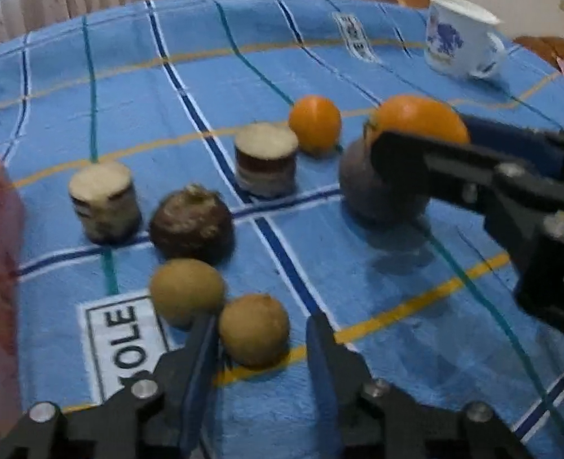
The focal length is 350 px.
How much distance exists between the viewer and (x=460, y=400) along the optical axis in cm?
11.3

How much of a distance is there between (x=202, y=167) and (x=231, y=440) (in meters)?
0.151

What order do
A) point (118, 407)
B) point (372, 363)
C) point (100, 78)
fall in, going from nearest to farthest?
point (118, 407)
point (372, 363)
point (100, 78)

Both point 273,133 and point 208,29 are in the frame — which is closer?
point 273,133

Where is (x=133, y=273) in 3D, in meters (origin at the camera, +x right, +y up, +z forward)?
(-0.067, -0.020, 0.146)

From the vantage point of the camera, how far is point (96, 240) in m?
0.154

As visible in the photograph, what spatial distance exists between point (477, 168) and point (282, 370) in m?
0.095

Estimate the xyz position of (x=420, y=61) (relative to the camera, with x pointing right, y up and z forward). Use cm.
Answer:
(18.8, 22.4, 39.7)

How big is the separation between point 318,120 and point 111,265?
14.6cm

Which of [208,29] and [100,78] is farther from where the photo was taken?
[208,29]

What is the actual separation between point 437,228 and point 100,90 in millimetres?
306

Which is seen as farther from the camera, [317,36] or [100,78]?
[317,36]

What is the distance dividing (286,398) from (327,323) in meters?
0.032

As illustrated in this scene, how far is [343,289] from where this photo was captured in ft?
0.489

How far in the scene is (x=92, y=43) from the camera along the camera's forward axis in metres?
0.295

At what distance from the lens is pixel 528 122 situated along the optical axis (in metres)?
0.311

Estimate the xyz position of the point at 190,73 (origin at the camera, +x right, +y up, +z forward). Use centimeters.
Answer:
(-8.6, 15.1, 30.2)

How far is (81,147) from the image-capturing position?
0.696 ft

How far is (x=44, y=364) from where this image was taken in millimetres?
110

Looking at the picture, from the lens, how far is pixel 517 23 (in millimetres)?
1850

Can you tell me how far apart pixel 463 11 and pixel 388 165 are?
0.374 m

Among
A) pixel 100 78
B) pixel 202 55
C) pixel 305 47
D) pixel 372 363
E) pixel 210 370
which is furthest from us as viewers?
pixel 305 47

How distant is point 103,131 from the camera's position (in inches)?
8.92
